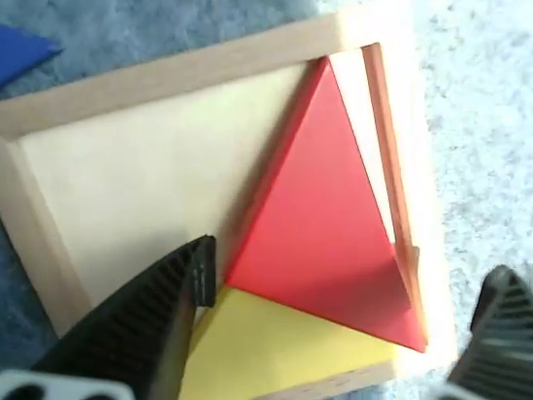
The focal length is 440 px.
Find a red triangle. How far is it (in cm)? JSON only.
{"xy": [316, 254], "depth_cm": 12.9}
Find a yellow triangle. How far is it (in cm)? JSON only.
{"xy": [256, 347], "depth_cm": 13.8}
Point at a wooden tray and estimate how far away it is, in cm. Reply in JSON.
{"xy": [122, 164], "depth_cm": 12.6}
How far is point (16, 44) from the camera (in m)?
0.111
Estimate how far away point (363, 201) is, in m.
0.127
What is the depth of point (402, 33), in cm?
11.7
